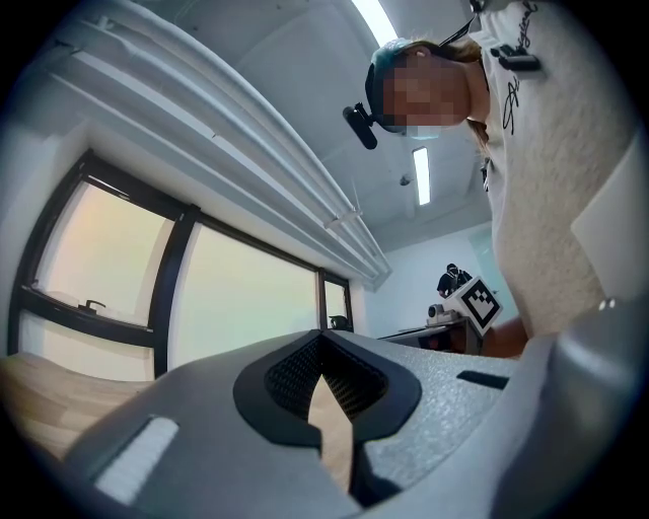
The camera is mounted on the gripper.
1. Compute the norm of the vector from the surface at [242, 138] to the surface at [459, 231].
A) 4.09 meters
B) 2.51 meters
A)
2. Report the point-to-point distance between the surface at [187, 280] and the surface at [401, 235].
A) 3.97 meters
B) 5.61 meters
A)
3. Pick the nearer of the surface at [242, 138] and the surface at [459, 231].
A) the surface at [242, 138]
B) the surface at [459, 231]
A)
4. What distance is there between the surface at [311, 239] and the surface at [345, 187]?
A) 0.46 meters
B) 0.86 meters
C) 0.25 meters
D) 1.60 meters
D)
